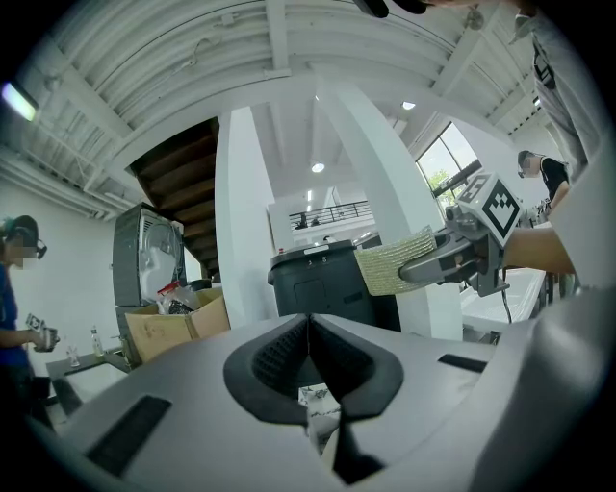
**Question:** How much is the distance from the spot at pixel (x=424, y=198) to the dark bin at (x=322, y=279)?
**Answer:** 0.66m

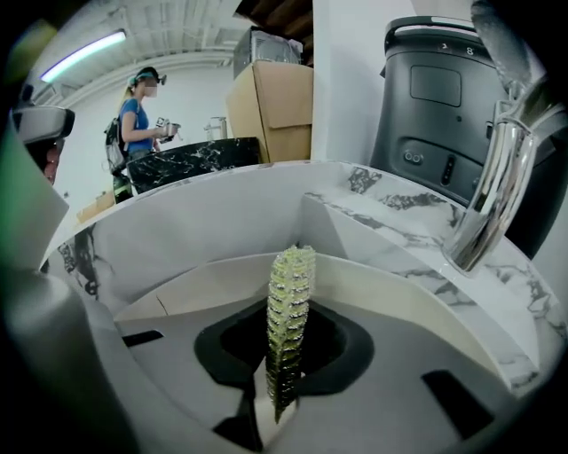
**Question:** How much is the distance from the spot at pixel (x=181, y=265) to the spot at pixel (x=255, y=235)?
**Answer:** 0.09m

